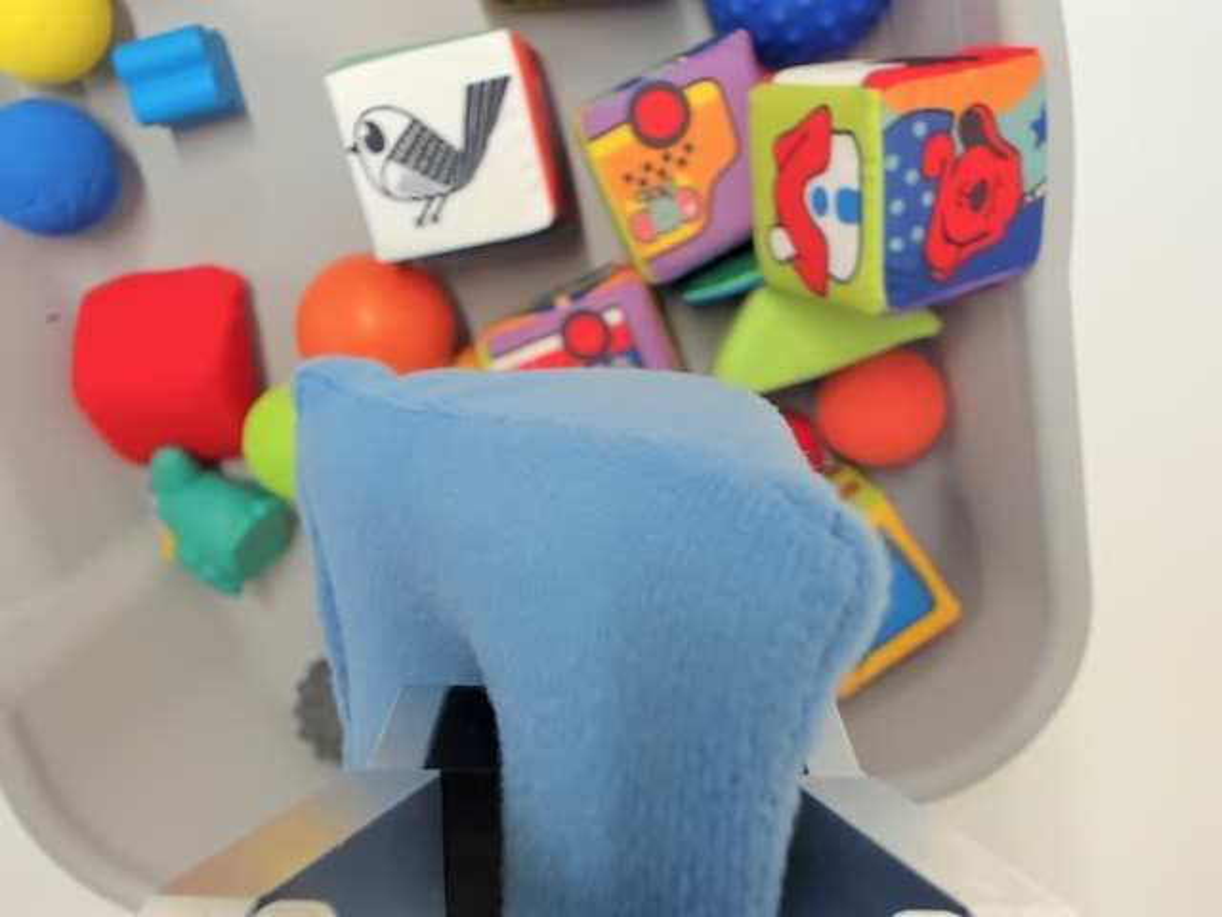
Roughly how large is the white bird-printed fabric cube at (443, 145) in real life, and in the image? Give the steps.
Real size ≈ 8.4 cm
Edge pixels: (349, 165), (548, 125)
Size in the image = √((548 - 349)² + (165 - 125)²) = 203 px
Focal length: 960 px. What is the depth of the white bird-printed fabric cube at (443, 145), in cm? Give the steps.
Distance from the camera = focal length × real size / size in the image = 960 × 8.4 / 203 = 39.7 cm
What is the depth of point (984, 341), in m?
0.432
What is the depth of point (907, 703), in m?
0.489
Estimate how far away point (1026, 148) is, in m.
0.353
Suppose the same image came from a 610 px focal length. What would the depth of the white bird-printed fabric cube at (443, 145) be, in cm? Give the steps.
Distance from the camera = focal length × real size / size in the image = 610 × 8.4 / 203 = 25.2 cm
